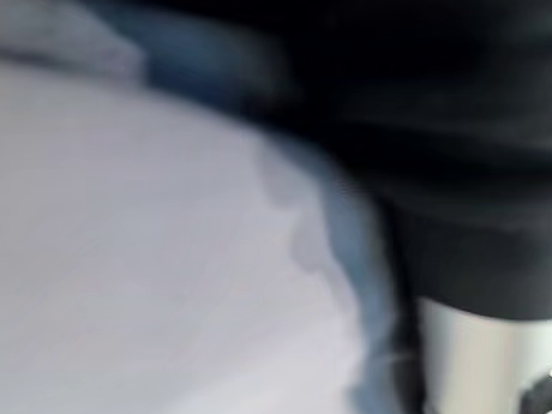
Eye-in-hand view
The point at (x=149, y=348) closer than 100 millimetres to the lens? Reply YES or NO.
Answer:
YES
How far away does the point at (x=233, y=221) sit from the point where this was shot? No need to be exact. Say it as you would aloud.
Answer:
sixty-seven millimetres
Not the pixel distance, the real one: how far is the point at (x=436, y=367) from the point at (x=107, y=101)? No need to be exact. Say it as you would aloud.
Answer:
seventy-seven millimetres
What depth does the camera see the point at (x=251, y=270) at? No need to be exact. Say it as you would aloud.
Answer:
sixty-nine millimetres
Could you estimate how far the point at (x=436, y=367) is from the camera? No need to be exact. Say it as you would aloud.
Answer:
seventy-five millimetres
